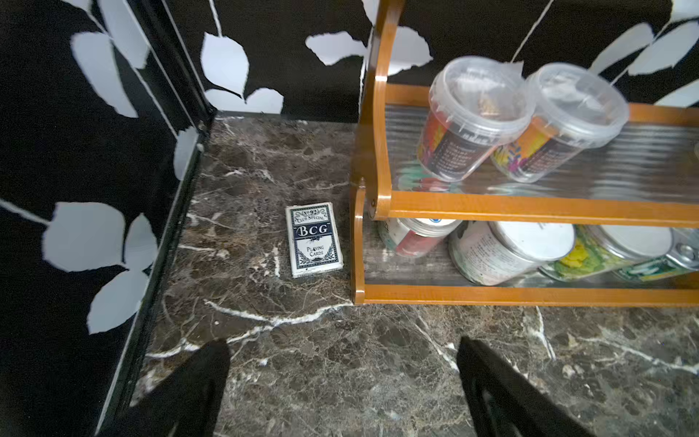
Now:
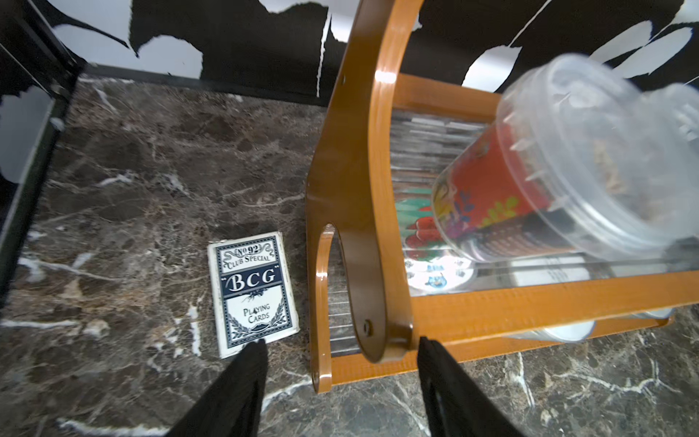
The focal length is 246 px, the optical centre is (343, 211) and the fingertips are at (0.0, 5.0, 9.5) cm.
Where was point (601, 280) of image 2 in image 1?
[548, 197]
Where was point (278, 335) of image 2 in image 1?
[329, 266]
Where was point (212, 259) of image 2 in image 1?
[288, 216]
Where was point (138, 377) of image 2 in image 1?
[244, 284]
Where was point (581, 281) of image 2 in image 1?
[530, 199]
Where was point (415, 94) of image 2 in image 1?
[411, 95]
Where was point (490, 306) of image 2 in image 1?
[451, 202]
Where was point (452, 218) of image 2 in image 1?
[424, 154]
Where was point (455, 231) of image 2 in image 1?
[427, 159]
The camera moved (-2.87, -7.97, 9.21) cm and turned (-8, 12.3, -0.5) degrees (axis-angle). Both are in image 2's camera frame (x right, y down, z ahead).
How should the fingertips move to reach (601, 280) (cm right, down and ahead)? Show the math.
Same point in image 1: (548, 197)
Lens distortion: small
With the camera's turn undone = (548, 197) rotated by (8, -12.3, 0.5) degrees = (474, 168)
Parallax in x = 474 − 601 = -127 px
Pixels from centre = 474 − 343 = 131 px
Depth = (focal length × move right − pixels from centre × move ahead) ÷ parallax = (246 × (-2.87) − 131 × 9.21) ÷ (-127) = (-706.02 − 1206.51) ÷ (-127) = -1912.53 ÷ (-127) = 15.1 cm
Right of the camera ≈ 16.0 cm
Down from the camera ≈ 4.0 cm
Offset = (right, down, depth) − fingertips = (16.0, 4.0, 15.1) − (0.0, 5.0, 9.5) = (16.0, -1.0, 5.6) cm
Is that point where the fingertips would close? no
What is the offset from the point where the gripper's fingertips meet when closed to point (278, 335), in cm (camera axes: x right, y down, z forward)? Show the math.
Same point in image 1: (329, 266)
Lens distortion: small
With the camera's turn undone = (329, 266) rotated by (8, -12.3, 0.5) degrees = (275, 232)
Parallax in y = 232 − 335 = -103 px
Pixels from centre = 232 − 211 = 21 px
Depth = (focal length × move down − pixels from centre × move ahead) ÷ parallax = (246 × (-7.97) − 21 × 9.21) ÷ (-103) = (-1960.62 − 193.41) ÷ (-103) = -2154.03 ÷ (-103) = 20.9 cm
Right of the camera ≈ -5.5 cm
Down from the camera ≈ 9.9 cm
Offset = (right, down, depth) − fingertips = (-5.5, 9.9, 20.9) − (0.0, 5.0, 9.5) = (-5.5, 4.9, 11.4) cm
Is that point where the fingertips would close? no
